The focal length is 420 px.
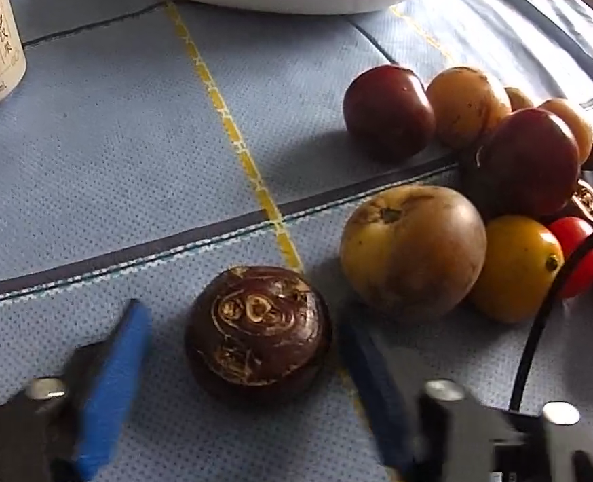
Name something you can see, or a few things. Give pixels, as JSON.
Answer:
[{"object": "dark brown water chestnut", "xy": [258, 333]}]

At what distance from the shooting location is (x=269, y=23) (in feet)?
0.74

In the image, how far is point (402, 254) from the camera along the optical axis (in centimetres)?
11.4

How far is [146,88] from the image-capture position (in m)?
0.18

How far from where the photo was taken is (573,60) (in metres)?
0.30

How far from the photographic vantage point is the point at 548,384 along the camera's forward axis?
0.415ft

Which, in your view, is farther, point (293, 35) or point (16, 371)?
point (293, 35)

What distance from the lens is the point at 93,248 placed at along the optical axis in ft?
0.44

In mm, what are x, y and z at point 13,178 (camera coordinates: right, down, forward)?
(-116, -24, 142)

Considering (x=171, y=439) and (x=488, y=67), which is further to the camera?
(x=488, y=67)

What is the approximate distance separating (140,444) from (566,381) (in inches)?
5.80

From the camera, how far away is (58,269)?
5.00 inches

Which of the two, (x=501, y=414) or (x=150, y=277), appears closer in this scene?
(x=501, y=414)

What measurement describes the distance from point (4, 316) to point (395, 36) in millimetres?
261

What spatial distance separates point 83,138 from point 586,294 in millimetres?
231

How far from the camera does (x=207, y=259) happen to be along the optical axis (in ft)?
0.46

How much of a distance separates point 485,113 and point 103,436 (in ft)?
0.61

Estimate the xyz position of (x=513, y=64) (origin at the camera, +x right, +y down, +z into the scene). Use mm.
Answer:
(166, -125, 261)
